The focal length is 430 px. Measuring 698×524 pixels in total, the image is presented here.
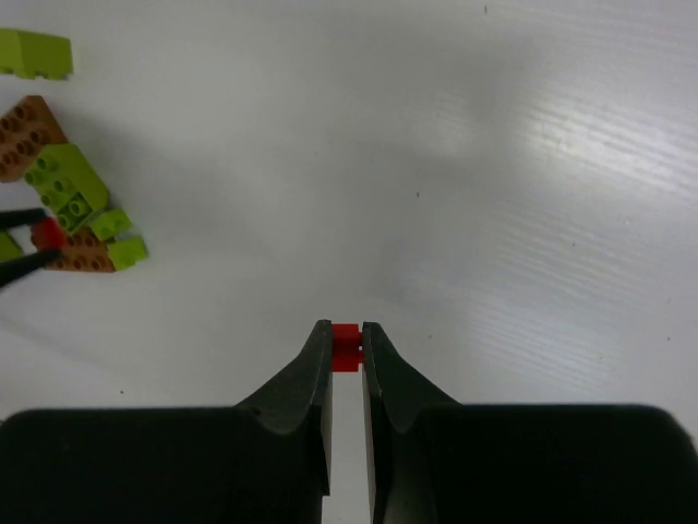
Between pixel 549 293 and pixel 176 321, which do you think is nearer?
pixel 549 293

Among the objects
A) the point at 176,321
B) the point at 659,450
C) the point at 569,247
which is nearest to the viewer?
the point at 659,450

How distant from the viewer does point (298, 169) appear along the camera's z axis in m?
0.234

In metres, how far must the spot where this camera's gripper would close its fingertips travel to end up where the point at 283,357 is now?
0.145

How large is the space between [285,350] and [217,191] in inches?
4.27

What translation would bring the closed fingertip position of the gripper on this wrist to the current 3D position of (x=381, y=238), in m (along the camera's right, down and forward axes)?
(0.016, -0.037, 0.085)

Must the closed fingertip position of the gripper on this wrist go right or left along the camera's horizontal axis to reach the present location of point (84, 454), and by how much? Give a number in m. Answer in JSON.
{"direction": "left", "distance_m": 0.017}

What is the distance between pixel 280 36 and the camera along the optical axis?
0.213 m

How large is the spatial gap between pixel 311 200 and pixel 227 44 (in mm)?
91

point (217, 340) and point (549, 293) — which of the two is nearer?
point (549, 293)

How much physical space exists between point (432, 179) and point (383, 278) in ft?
0.202

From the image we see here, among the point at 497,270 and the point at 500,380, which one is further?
the point at 500,380

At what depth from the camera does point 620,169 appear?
191mm

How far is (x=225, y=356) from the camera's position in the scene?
0.296m

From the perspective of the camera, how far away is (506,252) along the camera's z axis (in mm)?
217

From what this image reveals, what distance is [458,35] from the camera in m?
0.191

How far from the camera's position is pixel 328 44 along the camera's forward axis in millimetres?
208

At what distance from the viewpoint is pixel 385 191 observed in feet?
0.737

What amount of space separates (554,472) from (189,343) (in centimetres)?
30.4

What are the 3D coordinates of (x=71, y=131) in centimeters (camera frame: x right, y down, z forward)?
(-18.1, -8.6, 26.9)

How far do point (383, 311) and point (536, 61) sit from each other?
0.146 meters

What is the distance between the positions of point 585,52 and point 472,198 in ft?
0.250

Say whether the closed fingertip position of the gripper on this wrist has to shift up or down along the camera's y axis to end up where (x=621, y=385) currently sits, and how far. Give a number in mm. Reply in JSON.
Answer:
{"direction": "down", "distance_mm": 41}

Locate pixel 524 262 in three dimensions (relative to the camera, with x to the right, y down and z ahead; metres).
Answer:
(0.085, -0.002, 0.216)

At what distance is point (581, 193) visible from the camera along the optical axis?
0.198 metres

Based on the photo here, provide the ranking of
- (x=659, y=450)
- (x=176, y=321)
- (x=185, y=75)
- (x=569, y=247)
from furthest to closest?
(x=176, y=321) → (x=185, y=75) → (x=569, y=247) → (x=659, y=450)

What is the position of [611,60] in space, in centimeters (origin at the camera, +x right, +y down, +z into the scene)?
(10.7, -8.7, 17.8)
